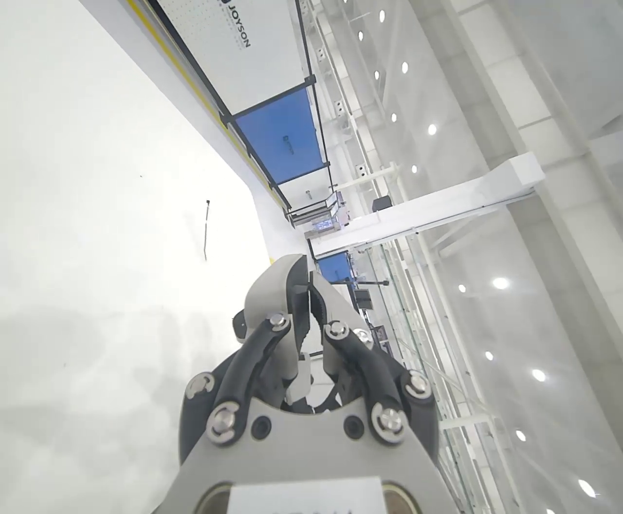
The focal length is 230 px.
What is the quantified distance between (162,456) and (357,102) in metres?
6.516

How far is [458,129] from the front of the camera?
3.292m

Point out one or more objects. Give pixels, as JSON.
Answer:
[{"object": "zip tie", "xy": [205, 241]}]

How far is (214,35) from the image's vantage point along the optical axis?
1474 mm

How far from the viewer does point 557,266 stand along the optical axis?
2.680 meters

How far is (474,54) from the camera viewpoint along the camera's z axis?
2.576 m

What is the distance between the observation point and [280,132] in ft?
7.685

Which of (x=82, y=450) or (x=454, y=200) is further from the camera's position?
(x=454, y=200)

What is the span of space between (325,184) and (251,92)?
182.3cm

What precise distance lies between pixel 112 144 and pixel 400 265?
536.8 centimetres

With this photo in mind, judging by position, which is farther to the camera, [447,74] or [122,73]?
[447,74]

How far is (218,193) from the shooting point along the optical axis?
49.1 centimetres

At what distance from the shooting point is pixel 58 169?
0.632 feet

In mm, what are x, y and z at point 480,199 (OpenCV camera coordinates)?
(2466, -1036, 3120)

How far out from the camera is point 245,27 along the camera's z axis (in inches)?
58.04

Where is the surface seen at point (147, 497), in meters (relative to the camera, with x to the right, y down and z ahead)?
(-0.139, 0.194, 0.181)

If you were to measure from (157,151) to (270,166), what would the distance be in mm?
2712

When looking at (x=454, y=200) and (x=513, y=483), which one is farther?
(x=513, y=483)
